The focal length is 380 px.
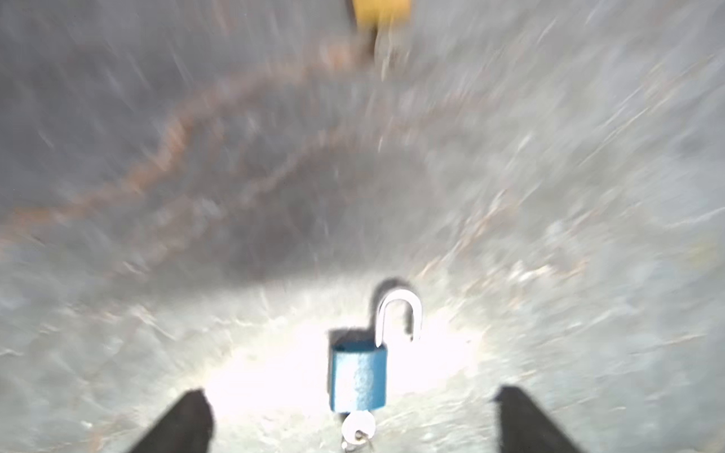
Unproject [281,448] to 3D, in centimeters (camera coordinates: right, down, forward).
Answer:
(-3.6, 9.1, 17.4)

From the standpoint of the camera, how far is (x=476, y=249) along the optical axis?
18.1cm

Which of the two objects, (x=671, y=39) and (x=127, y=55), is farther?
(x=671, y=39)

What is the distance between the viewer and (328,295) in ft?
0.555

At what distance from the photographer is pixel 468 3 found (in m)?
0.166

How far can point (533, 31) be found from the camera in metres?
0.174

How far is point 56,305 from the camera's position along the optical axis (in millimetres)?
148

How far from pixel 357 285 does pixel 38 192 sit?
13.3 centimetres

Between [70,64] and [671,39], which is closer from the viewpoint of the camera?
[70,64]

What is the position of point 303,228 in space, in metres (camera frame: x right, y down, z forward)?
(-0.026, 0.000, 0.164)

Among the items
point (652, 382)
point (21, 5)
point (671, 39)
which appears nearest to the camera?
point (21, 5)

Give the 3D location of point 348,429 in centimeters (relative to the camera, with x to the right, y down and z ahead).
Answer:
(-0.7, 8.5, 17.9)

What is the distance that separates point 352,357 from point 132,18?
15.8 centimetres

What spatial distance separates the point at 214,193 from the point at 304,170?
3.8cm

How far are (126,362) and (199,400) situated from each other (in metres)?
0.089

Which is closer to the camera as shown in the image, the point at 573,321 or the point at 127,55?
the point at 127,55

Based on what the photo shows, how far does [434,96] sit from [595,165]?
87 millimetres

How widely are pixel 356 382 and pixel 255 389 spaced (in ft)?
0.145

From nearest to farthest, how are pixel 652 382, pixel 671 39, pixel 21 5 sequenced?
pixel 21 5 → pixel 671 39 → pixel 652 382

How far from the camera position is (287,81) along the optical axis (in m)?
0.155

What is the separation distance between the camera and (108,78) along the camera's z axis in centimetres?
14.1

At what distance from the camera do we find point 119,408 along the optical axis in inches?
6.20

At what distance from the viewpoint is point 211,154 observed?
0.152 metres
